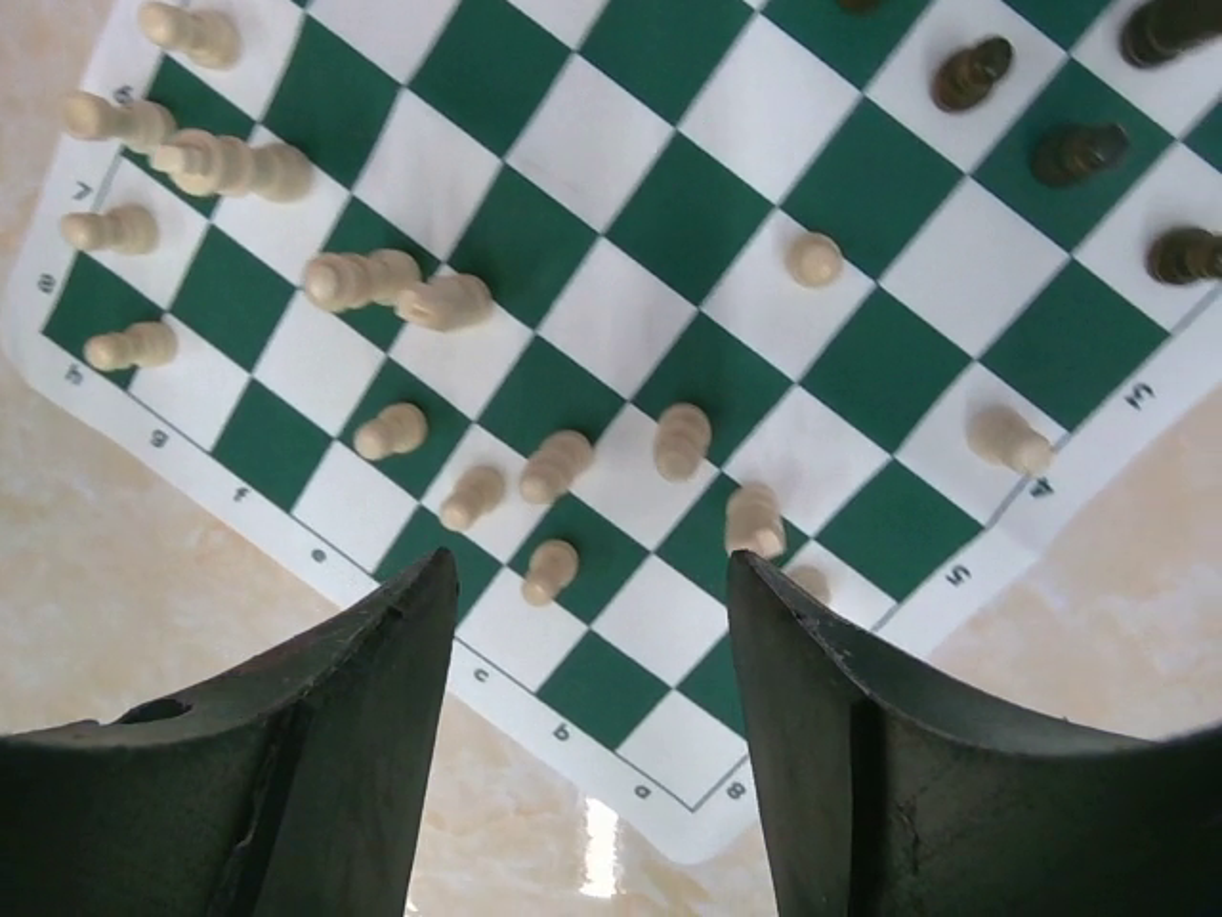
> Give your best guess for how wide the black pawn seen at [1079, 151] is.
Roughly 0.013 metres
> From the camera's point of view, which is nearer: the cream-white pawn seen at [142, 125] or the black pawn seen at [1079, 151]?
The black pawn
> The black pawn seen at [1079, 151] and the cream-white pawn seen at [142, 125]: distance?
Roughly 0.267 metres
